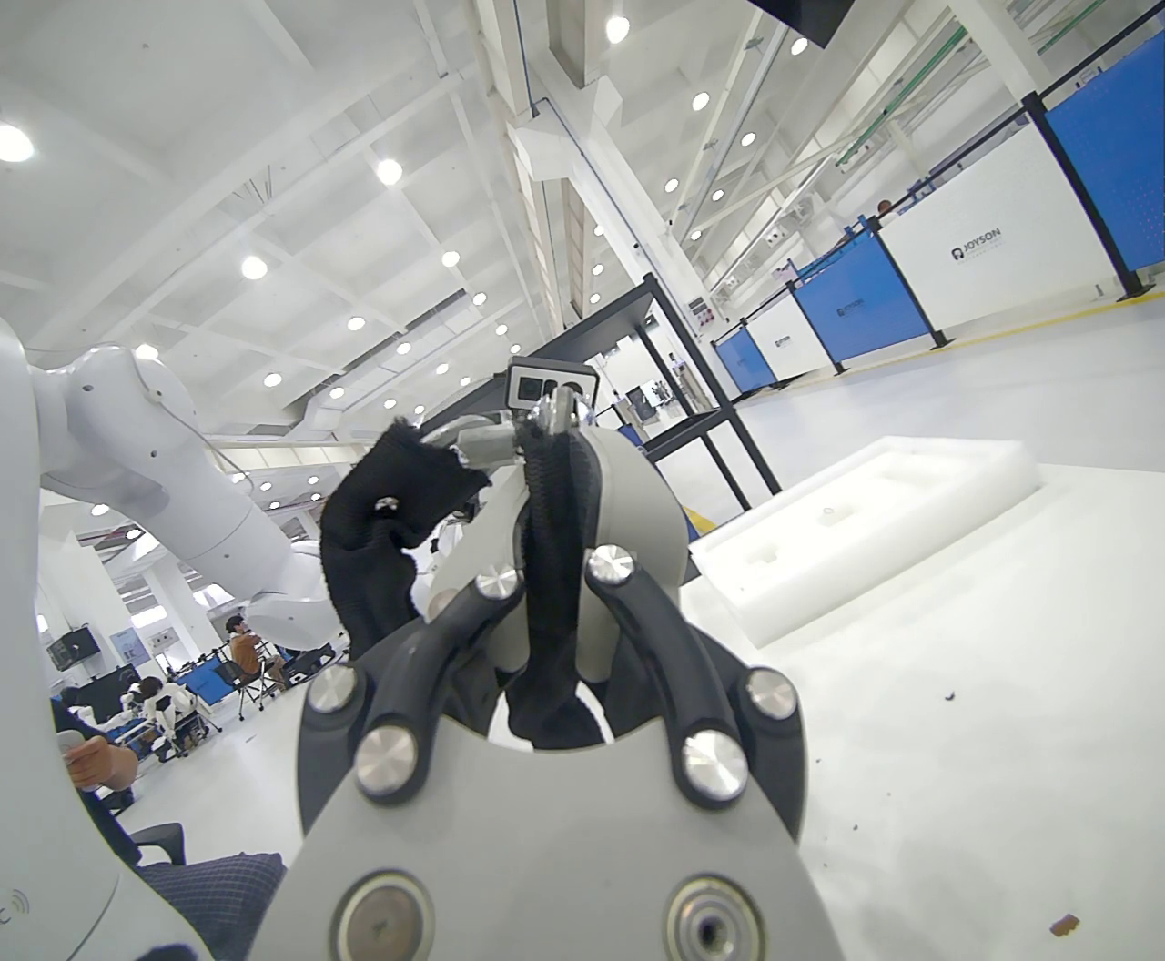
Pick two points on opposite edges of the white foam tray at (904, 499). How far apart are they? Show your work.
Physical size: about 29.8 cm
Edge pixels: (723, 598), (1002, 441)
Size in the image = sqrt((1002 - 723)^2 + (598 - 441)^2) = 320 px
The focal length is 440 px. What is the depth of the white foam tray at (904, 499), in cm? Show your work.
Distance = focal length * physical size / size in the image = 440 * 29.8 / 320 = 41.0 cm
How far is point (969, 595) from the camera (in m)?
0.306
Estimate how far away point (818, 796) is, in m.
0.242
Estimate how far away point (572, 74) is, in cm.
384.9
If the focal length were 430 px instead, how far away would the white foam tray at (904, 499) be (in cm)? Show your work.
Distance = focal length * physical size / size in the image = 430 * 29.8 / 320 = 40.0 cm
